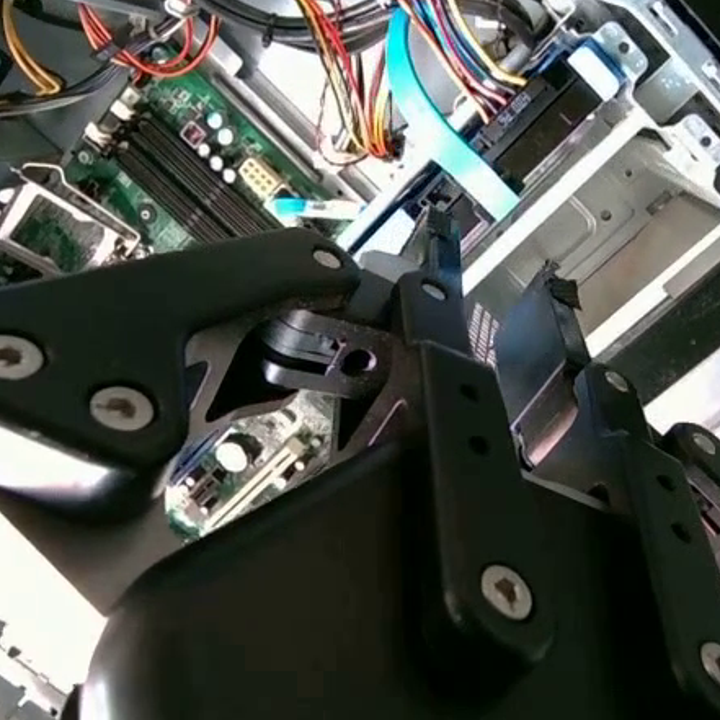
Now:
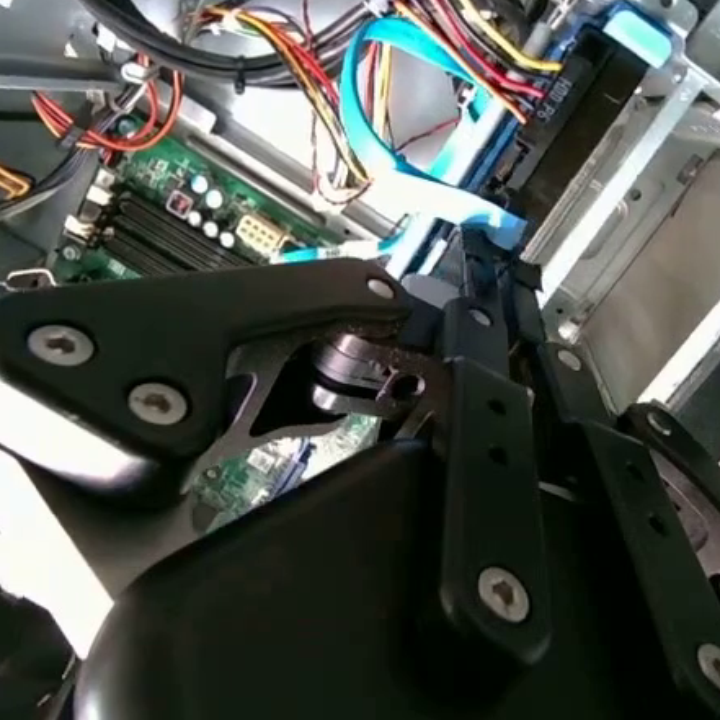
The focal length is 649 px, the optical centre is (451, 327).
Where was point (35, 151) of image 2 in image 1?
[71, 57]
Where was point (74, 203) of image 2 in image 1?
[97, 112]
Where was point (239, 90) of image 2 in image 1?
[265, 44]
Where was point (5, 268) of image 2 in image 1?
[23, 158]
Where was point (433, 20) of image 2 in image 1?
[428, 23]
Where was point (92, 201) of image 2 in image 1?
[114, 114]
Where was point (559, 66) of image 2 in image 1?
[524, 82]
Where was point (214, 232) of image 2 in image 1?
[219, 167]
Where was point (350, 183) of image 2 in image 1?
[350, 149]
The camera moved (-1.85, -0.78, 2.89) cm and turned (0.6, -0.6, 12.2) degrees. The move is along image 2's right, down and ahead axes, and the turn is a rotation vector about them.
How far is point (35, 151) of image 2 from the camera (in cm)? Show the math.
Same point in image 1: (71, 57)
Lens distortion: small
Corrected for the turn = (71, 57) rotated by (-0.6, 0.6, -12.2) degrees = (34, 151)
Shift in x = 34 - 35 = -1 px, too small to triangulate
Depth ≈ 32.6 cm
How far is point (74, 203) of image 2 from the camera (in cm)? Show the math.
Same point in image 1: (97, 112)
Lens distortion: small
Corrected for the turn = (97, 112) rotated by (-0.6, 0.6, -12.2) degrees = (70, 199)
Shift in x = 70 - 74 = -4 px, too small to triangulate
Depth ≈ 33.3 cm
